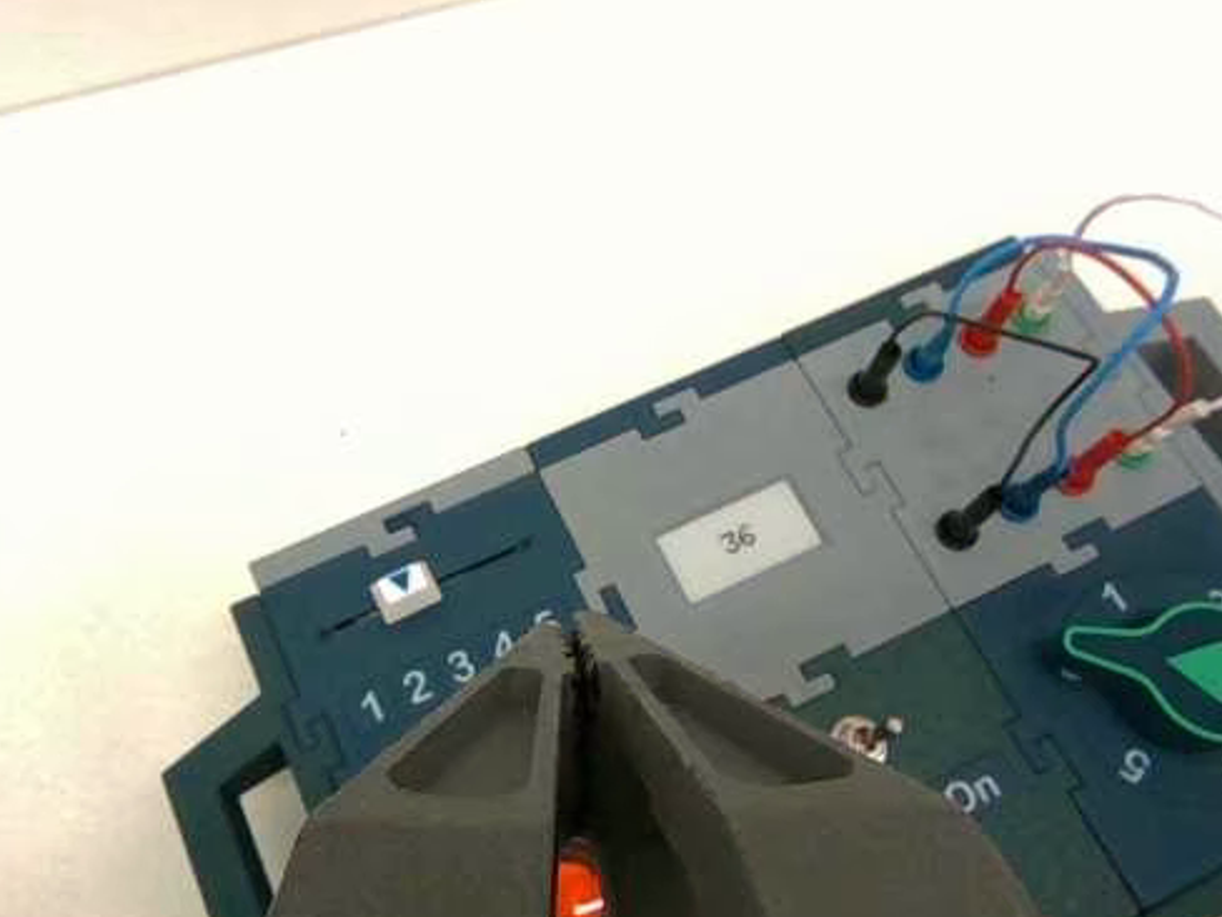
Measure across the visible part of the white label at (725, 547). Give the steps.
Real size ≈ 4.9 cm
Opposite edges: (673, 572), (804, 510)
Size in the image = √((804 − 673)² + (572 − 510)²) = 145 px
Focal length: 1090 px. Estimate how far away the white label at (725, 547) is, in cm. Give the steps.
Distance = focal length × real size / size in the image = 1090 × 4.9 / 145 = 36.8 cm
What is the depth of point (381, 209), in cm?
50.9
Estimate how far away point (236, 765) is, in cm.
32.9
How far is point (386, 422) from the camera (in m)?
0.468
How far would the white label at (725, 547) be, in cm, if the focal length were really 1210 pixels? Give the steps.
Distance = focal length × real size / size in the image = 1210 × 4.9 / 145 = 40.9 cm
